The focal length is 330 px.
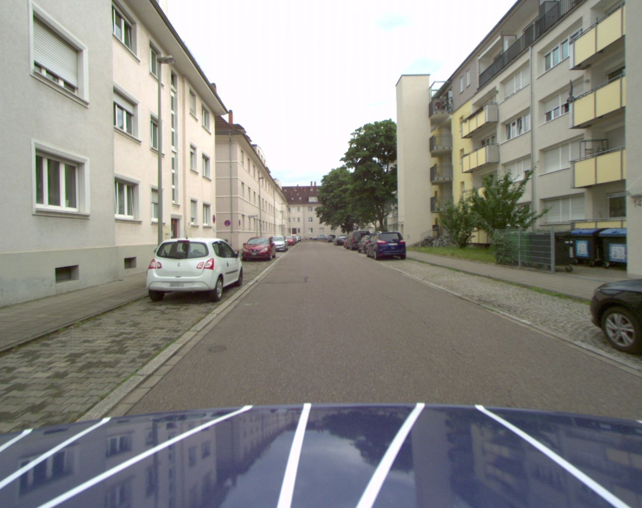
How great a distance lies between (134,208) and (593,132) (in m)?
20.1

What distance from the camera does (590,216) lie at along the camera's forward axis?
15873 mm

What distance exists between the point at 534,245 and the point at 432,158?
2500 centimetres

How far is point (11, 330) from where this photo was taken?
220 inches

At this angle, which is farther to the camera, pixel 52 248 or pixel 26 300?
pixel 52 248

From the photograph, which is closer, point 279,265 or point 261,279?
point 261,279

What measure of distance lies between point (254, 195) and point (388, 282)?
27.9m

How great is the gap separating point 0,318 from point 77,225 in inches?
119

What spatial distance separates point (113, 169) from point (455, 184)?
2712 cm

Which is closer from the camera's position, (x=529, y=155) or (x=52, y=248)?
(x=52, y=248)

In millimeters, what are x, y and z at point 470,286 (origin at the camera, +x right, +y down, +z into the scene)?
(4410, 950, 10183)

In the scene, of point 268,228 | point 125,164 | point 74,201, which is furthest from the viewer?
point 268,228

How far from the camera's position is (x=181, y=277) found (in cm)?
722

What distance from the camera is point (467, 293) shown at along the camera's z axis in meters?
9.21

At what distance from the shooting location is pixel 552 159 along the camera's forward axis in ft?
60.8

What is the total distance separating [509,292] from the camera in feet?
30.3

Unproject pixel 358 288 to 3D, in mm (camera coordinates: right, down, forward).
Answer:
(1093, 991, 10131)

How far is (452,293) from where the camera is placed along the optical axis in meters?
9.26

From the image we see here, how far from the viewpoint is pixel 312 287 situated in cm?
1019

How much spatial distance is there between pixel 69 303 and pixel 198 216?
11977mm

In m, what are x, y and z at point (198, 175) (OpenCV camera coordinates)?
(-7.13, -4.57, 18.90)

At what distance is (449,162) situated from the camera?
32.2 meters

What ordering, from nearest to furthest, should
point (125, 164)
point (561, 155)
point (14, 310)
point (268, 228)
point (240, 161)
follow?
point (14, 310) → point (125, 164) → point (561, 155) → point (240, 161) → point (268, 228)
